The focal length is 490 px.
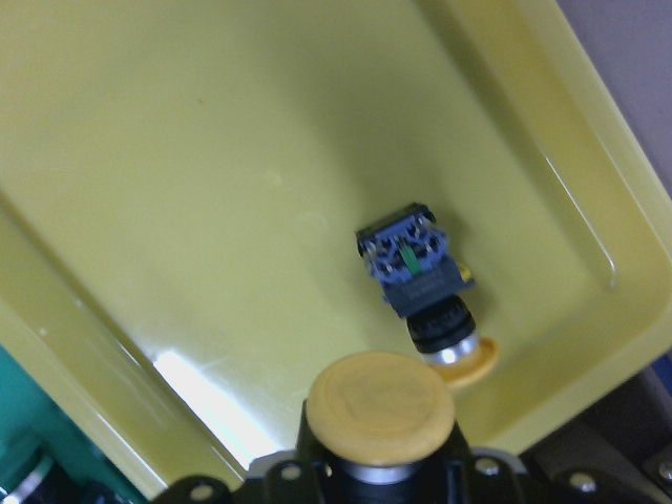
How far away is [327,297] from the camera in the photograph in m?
0.24

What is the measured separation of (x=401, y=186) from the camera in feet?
0.74

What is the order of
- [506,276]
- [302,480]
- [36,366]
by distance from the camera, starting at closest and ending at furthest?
1. [302,480]
2. [36,366]
3. [506,276]

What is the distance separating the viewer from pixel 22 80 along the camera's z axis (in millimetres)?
211

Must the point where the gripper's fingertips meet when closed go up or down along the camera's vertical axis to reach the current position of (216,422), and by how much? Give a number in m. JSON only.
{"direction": "down", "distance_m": 0.029}

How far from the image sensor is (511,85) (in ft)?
0.71

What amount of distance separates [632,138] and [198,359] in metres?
0.22

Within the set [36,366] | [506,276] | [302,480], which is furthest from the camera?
[506,276]

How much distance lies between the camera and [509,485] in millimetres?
103

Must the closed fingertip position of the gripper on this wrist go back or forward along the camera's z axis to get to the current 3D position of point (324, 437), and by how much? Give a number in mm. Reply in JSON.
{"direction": "back", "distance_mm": 42}

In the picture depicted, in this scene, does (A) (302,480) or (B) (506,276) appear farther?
(B) (506,276)

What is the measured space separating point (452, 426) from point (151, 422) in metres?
0.16

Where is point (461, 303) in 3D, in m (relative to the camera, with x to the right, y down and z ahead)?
(0.054, 0.023, 0.212)

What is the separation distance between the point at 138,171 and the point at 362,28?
0.12 metres

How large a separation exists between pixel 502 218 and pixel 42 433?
25.1cm

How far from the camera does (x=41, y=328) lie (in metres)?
0.21

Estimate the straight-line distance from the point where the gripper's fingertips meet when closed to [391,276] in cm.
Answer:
6.7

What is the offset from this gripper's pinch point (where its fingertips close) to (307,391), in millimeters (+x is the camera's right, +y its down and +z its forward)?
(-27, 13, 86)

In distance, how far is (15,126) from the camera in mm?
215

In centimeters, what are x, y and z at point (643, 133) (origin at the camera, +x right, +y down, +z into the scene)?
(14.4, -5.6, 22.9)

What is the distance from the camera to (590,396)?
22.2cm

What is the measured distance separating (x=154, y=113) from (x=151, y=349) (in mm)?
111

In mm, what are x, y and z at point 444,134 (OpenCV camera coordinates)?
(49, -54, 223)

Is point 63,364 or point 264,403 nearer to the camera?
point 63,364

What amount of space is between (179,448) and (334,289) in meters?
0.10

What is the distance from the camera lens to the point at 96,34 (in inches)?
8.24

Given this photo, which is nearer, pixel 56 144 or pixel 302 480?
pixel 302 480
